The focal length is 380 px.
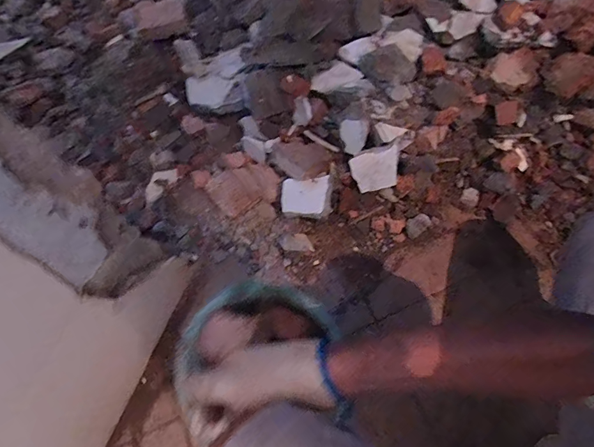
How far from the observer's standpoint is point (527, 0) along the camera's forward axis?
2.323 ft

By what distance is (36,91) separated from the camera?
2.978 ft

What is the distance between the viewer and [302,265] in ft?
2.60

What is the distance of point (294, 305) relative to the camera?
53.8cm

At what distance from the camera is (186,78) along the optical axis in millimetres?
921

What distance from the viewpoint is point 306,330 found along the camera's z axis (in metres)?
0.53

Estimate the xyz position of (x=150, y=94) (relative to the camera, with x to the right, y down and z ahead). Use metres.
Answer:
(-0.363, -0.320, 0.943)

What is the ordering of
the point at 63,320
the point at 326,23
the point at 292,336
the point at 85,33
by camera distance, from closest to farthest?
the point at 292,336 → the point at 63,320 → the point at 326,23 → the point at 85,33

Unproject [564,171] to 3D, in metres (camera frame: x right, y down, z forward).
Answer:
(0.568, -0.110, 0.800)

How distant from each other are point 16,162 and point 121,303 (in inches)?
17.90

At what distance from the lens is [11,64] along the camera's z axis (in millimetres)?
892

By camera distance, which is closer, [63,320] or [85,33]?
[63,320]

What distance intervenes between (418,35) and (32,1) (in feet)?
3.29

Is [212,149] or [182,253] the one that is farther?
[212,149]

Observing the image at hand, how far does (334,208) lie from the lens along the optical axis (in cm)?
81.0

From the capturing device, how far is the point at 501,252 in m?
0.78

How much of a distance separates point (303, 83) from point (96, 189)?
0.48 meters

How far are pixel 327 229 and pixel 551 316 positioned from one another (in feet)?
1.52

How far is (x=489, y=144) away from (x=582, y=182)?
199mm

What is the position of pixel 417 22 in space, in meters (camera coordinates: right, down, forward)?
(0.234, -0.391, 0.737)

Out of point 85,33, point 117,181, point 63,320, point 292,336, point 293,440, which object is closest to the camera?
point 293,440

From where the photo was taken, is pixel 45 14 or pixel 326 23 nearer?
pixel 326 23

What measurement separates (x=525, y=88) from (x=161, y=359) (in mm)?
874
